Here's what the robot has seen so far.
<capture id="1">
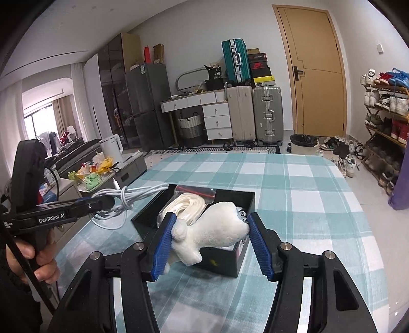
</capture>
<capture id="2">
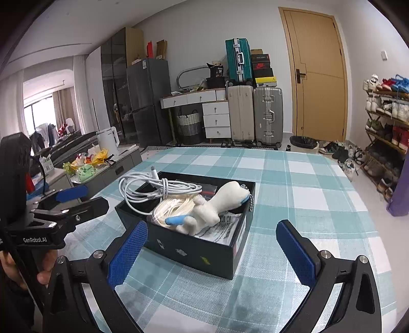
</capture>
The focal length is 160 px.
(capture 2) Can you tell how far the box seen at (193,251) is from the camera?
0.16 m from the camera.
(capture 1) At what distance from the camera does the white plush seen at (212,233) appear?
Maybe 0.11 m.
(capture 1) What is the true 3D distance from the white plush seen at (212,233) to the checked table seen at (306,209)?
I get 0.27 m.
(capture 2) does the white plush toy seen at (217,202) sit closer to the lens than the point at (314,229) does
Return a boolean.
True
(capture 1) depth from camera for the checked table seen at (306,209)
Estimated at 0.28 m.
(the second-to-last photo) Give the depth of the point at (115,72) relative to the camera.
Somewhere near 1.92 m.
